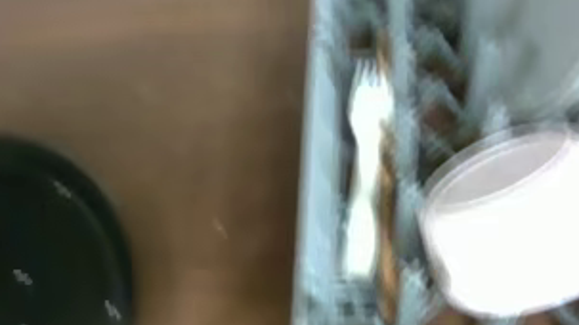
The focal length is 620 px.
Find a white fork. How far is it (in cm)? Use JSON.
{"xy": [371, 100], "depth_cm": 42.8}
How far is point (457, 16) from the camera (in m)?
0.513
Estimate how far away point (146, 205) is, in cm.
48.9
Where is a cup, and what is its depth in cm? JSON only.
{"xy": [536, 211], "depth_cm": 30.1}
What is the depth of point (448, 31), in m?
0.507
